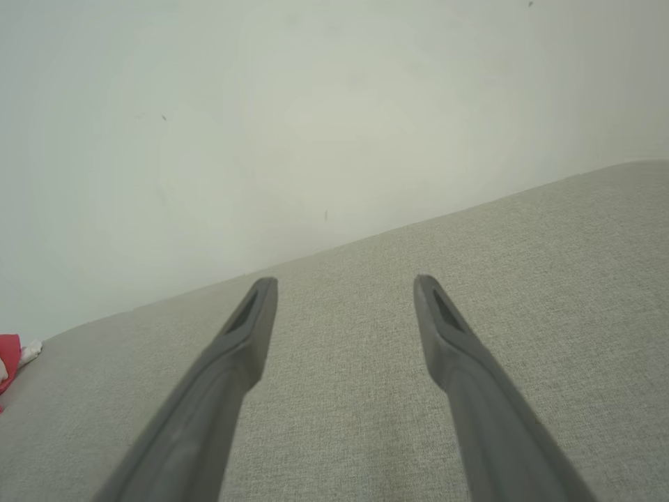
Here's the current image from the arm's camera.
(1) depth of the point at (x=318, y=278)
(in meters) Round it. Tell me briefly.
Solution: In this image, the depth of the point at (x=318, y=278) is roughly 0.41 meters.
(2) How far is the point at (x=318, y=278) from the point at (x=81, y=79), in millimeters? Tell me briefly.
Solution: The point at (x=318, y=278) and the point at (x=81, y=79) sit about 540 millimeters from each other.
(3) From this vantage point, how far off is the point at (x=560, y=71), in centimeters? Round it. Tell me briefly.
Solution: In camera coordinates, the point at (x=560, y=71) has a depth of 51 centimeters.
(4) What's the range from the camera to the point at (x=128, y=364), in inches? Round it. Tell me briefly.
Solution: Seen from the camera, the point at (x=128, y=364) lies at a depth of 15 inches.
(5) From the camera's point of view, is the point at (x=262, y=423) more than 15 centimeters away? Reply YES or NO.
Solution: YES
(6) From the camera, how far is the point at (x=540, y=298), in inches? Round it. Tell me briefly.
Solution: The point at (x=540, y=298) sits 10 inches from the camera.
